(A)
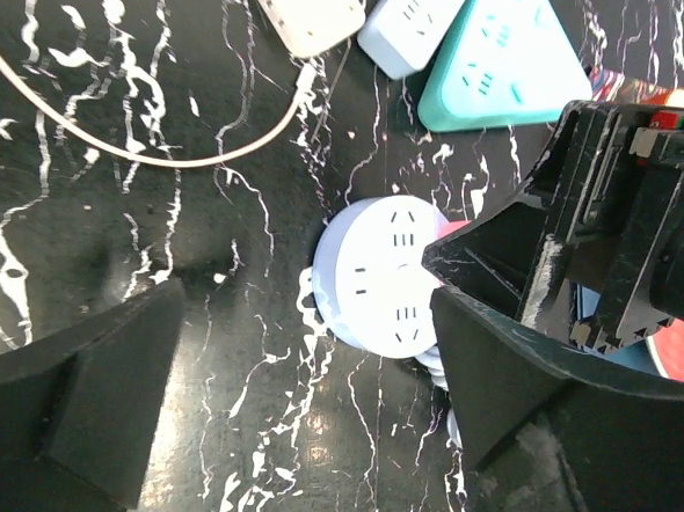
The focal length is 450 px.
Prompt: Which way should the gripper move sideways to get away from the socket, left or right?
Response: Left

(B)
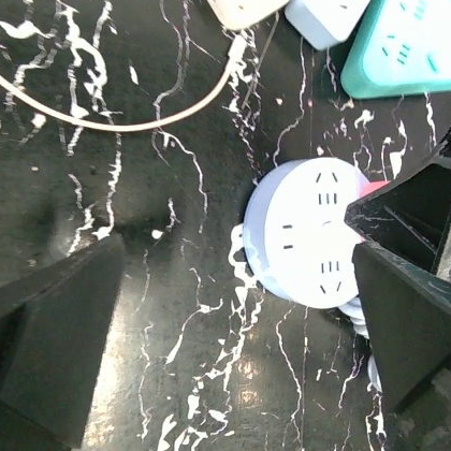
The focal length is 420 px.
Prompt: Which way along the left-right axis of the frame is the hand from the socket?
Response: Left

